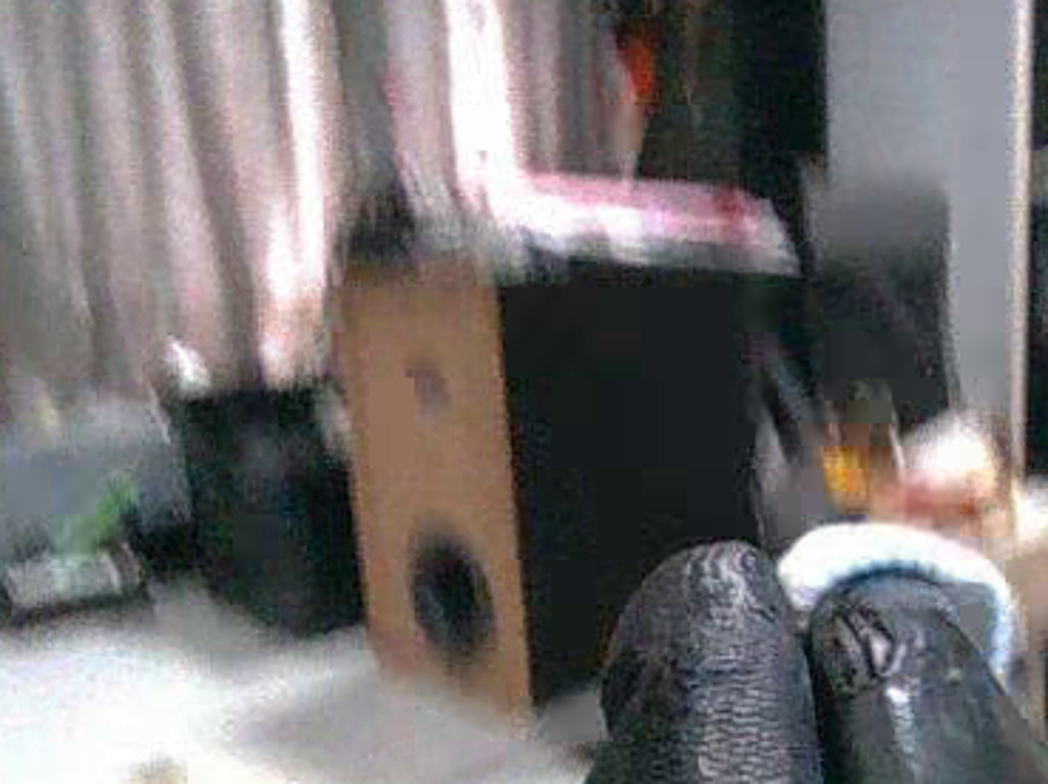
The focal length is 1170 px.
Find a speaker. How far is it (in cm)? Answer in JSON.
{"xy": [552, 413], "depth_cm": 85.0}
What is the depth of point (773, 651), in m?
0.08
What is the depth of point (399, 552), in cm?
95.4
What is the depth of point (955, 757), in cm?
6.9
